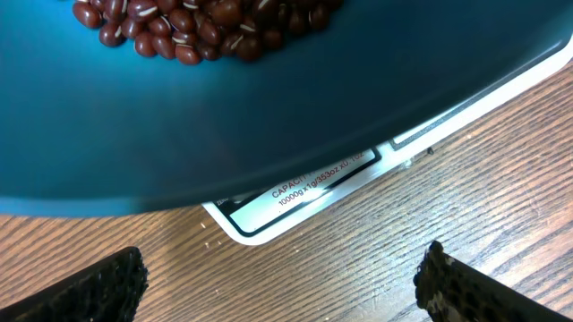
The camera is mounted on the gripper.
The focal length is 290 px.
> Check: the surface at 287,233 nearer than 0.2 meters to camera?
Yes.
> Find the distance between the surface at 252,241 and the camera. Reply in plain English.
Along the camera's viewing axis, the surface at 252,241 is 0.130 meters out.
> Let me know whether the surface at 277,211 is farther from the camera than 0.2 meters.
No.
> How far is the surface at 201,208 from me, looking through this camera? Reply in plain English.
The distance between the camera and the surface at 201,208 comes out to 0.145 meters.
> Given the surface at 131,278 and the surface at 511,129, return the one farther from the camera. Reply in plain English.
Comparing the surface at 131,278 with the surface at 511,129, the object at greater depth is the surface at 511,129.
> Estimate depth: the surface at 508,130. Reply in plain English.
In this image, the depth of the surface at 508,130 is roughly 0.120 meters.
